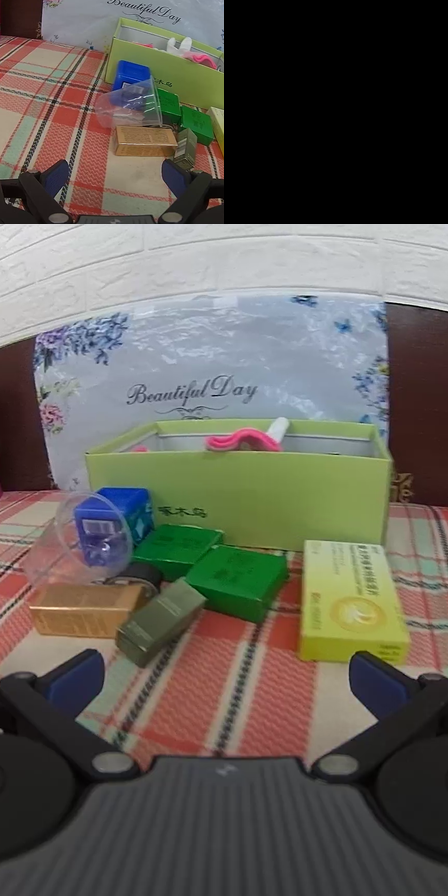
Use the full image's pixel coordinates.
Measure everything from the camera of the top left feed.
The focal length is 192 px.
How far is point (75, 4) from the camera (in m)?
0.392
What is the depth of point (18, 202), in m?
0.158
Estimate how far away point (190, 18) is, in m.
0.392
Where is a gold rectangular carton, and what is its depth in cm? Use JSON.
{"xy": [144, 144], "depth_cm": 23.4}
